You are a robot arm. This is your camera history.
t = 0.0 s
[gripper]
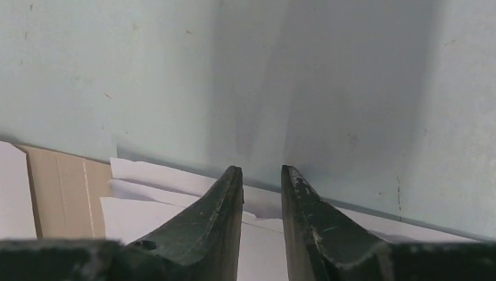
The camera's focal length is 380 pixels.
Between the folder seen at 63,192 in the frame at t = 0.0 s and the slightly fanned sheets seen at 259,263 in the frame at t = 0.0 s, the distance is 116 mm.
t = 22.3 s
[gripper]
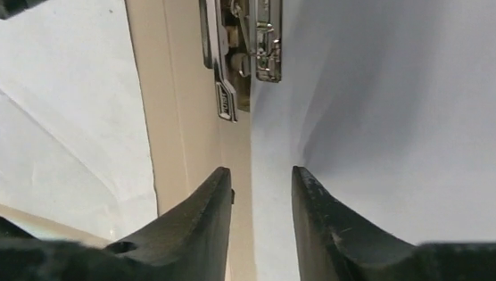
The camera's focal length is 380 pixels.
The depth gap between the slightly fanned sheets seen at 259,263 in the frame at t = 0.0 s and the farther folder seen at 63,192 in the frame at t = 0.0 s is 45 mm.
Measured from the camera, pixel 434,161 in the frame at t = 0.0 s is 123 mm away.
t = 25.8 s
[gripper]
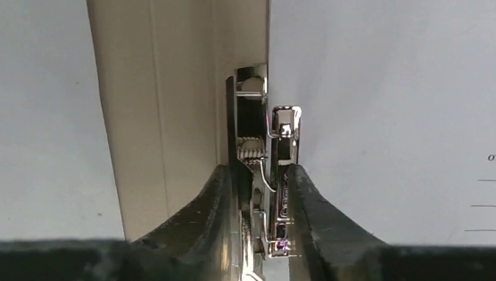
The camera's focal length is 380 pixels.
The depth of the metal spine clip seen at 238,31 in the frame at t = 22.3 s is 140 mm.
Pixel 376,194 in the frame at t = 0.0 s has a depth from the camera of 134 mm.
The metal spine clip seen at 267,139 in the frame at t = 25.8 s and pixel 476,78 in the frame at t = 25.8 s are 86 mm apart.
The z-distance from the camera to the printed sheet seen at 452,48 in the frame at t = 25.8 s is 139 mm.
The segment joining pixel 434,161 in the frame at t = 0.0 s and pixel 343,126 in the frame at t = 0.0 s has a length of 32 mm.
